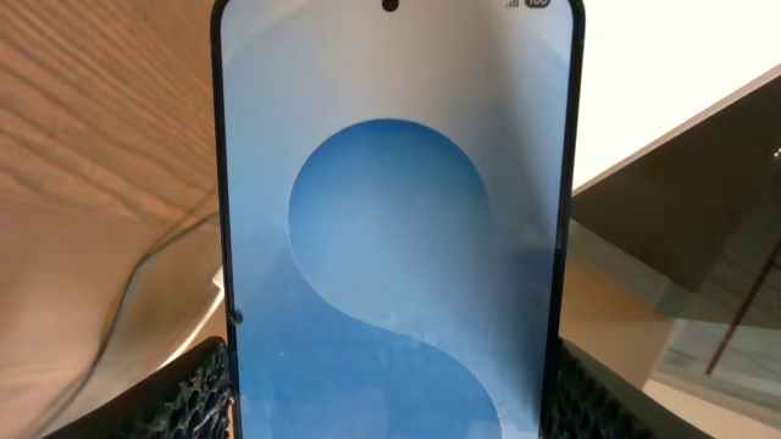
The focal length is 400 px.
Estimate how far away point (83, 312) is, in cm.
35.9
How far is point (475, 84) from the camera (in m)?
0.08
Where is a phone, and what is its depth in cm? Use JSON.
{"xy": [397, 103], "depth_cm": 8.2}
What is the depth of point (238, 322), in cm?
9.3
